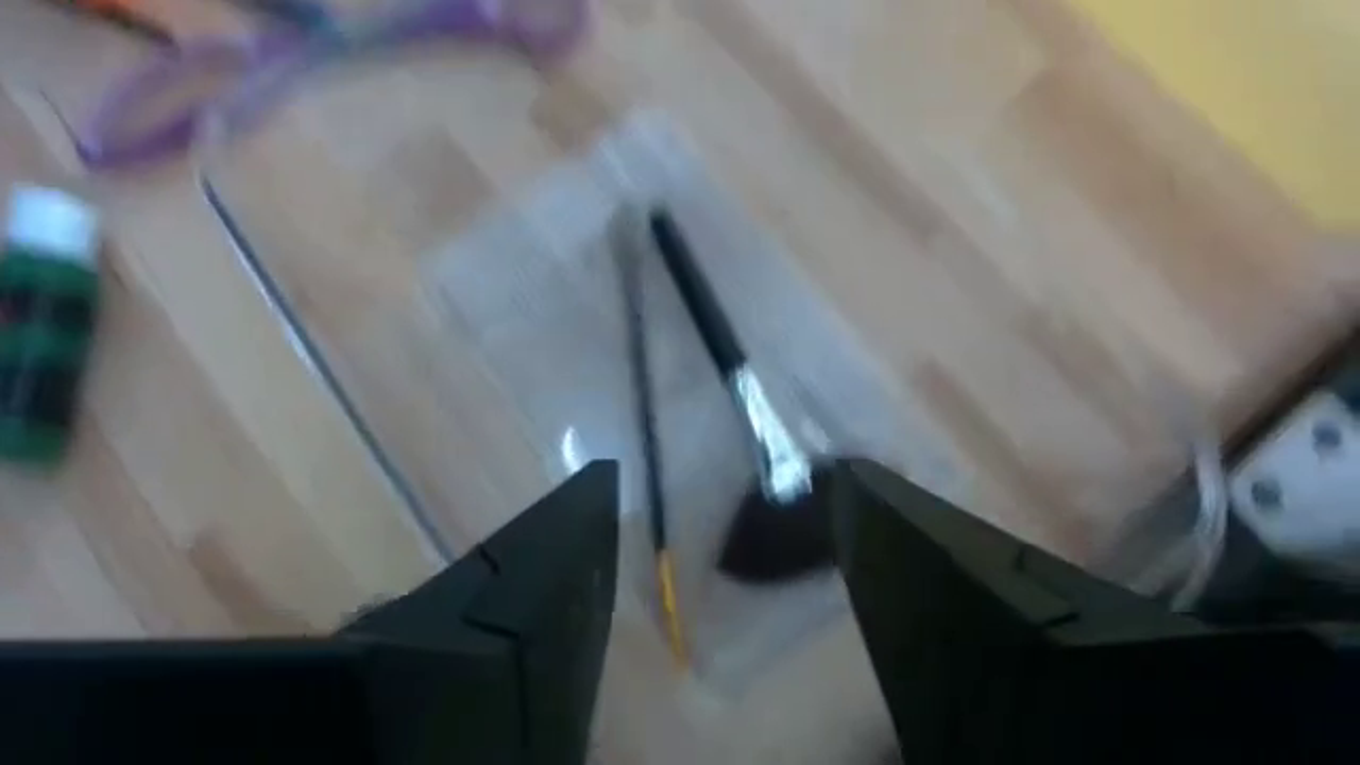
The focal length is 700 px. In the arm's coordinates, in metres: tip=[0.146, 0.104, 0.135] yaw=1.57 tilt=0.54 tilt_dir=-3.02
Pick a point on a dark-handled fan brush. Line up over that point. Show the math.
Dark-handled fan brush: pixel (778, 451)
Going straight down, the gripper lands at: (737, 499)
Offset right in the image ≈ 0.014 m
Offset up in the image ≈ 0.017 m
Image right, in the arm's axes = (cos(yaw), sin(yaw)) = (cos(1.57), sin(1.57)) = (0.001, 1.000)
Image up, in the arm's axes = (-sin(yaw), cos(yaw)) = (-1.000, 0.001)
Move = offset right · image right + offset up · image up = 0.014 · (0.001, 1.000) + 0.017 · (-1.000, 0.001) = (-0.017, 0.014) m
Target = tip + move = (0.146, 0.104) + (-0.017, 0.014) = (0.129, 0.118) m
Distance to move = √((-0.017)² + 0.014²) = 0.022 m
Lined up to begin with (within 0.02 m)? 0.022 ≥ 0.02, so no
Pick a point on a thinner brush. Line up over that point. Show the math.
Thinner brush: pixel (649, 443)
Going straight down, the gripper lands at: (737, 499)
Offset right in the image ≈ -0.033 m
Offset up in the image ≈ 0.020 m
Image right, in the arm's axes = (cos(yaw), sin(yaw)) = (cos(1.57), sin(1.57)) = (0.001, 1.000)
Image up, in the arm's axes = (-sin(yaw), cos(yaw)) = (-1.000, 0.001)
Move = offset right · image right + offset up · image up = -0.033 · (0.001, 1.000) + 0.020 · (-1.000, 0.001) = (-0.020, -0.033) m
Target = tip + move = (0.146, 0.104) + (-0.020, -0.033) = (0.126, 0.071) m
Distance to move = √((-0.020)² + (-0.033)²) = 0.039 m
Lined up to begin with (within 0.02 m)? 0.039 ≥ 0.02, so no
